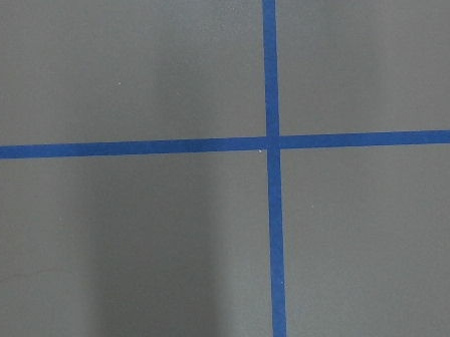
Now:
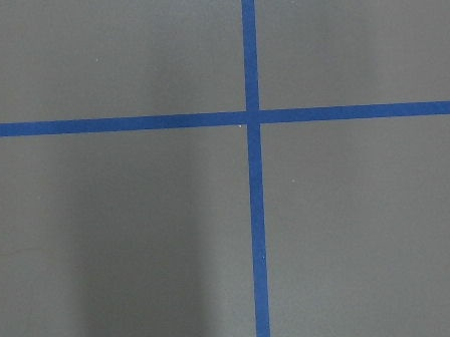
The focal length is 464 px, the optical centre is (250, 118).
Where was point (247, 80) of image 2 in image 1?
[268, 106]
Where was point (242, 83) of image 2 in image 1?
[263, 109]
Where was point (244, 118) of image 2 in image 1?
[264, 144]
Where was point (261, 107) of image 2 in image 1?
[281, 133]
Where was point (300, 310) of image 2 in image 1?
[318, 335]
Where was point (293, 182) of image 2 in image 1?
[312, 207]
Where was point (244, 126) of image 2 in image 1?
[264, 152]
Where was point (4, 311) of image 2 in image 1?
[25, 330]
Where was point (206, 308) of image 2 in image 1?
[224, 331]
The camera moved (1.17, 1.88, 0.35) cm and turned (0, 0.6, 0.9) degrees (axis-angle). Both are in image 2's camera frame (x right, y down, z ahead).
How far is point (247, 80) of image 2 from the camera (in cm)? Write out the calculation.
In image 1: (268, 106)
Lens distortion: small
Corrected for the turn = (268, 106) rotated by (0, -0.6, -0.9) degrees = (263, 106)
Disparity in y = 106 − 80 = 26 px
Pixels from centre = 106 − 118 = -12 px
Depth = (focal length × move down − pixels from centre × move ahead) / disparity = (464 × 1.88 − (-12) × 0.35) / 26 = (872.32 − (-4.2)) / 26 = 876.52 / 26 = 33.7 cm
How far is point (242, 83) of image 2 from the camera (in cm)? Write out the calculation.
In image 1: (263, 109)
Lens distortion: small
Corrected for the turn = (263, 109) rotated by (0, -0.6, -0.9) degrees = (258, 109)
Disparity in y = 109 − 83 = 26 px
Pixels from centre = 109 − 118 = -9 px
Depth = (focal length × move down − pixels from centre × move ahead) / disparity = (464 × 1.88 − (-9) × 0.35) / 26 = (872.32 − (-3.15)) / 26 = 875.47 / 26 = 33.7 cm
